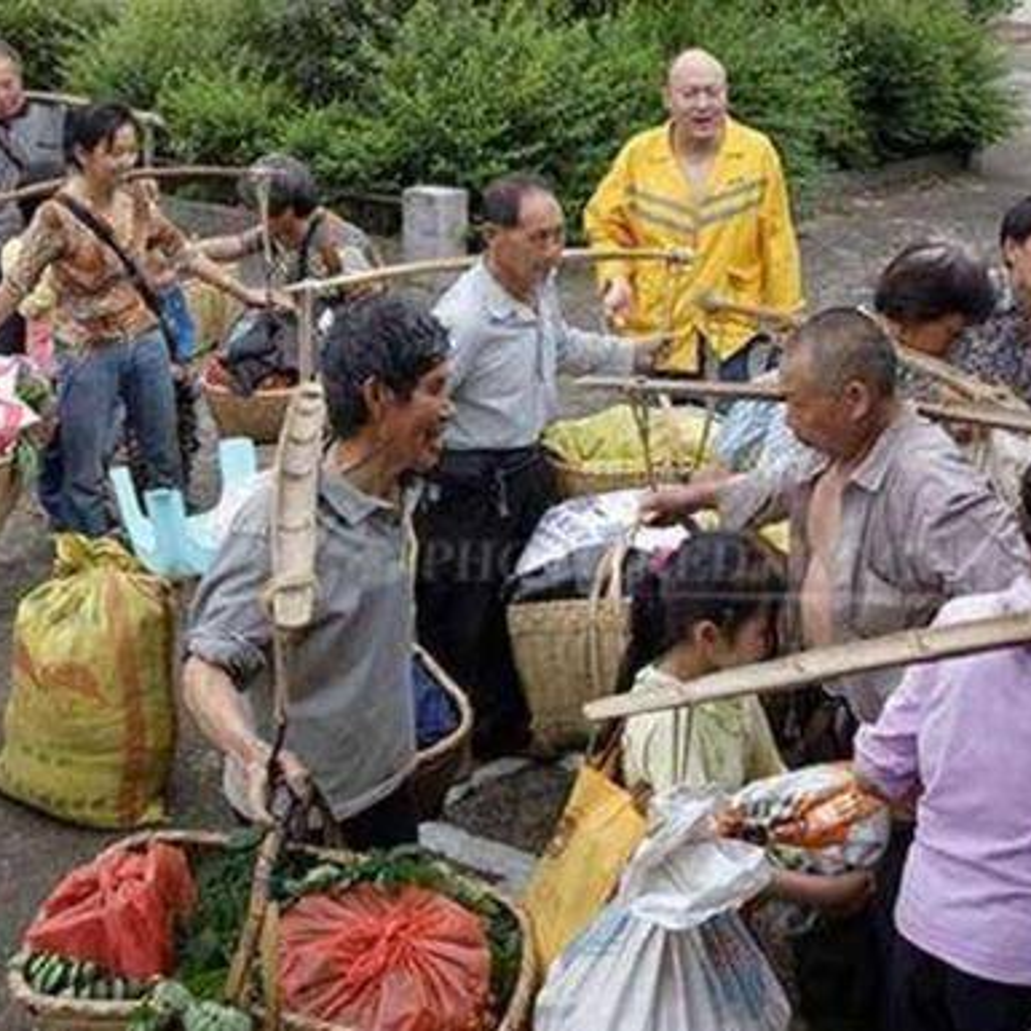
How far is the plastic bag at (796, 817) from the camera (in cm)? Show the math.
Edge pixels: (724, 817), (889, 817)
Real span ~ 30.0 cm
Span in the image = 889 - 724 = 165 px
Focal length ~ 1760 px
Distance from the camera = focal length * real span / span in the image = 1760 * 30.0 / 165 = 320.0 cm
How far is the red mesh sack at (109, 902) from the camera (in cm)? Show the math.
Edge pixels: (38, 910), (190, 910)
Real span ~ 26.0 cm
Span in the image = 190 - 38 = 152 px
Distance from the camera = focal length * real span / span in the image = 1760 * 26.0 / 152 = 301.1 cm
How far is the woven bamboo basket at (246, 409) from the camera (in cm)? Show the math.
Edge pixels: (200, 392), (289, 398)
Real span ~ 32.8 cm
Span in the image = sqrt((289 - 200)**2 + (398 - 392)**2) = 89 px
Distance from the camera = focal length * real span / span in the image = 1760 * 32.8 / 89 = 648.6 cm
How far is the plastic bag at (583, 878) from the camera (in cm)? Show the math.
Edge pixels: (620, 785), (538, 965)
Real span ~ 35.6 cm
Span in the image = sqrt((620 - 538)**2 + (965 - 785)**2) = 198 px
Distance from the camera = focal length * real span / span in the image = 1760 * 35.6 / 198 = 316.4 cm
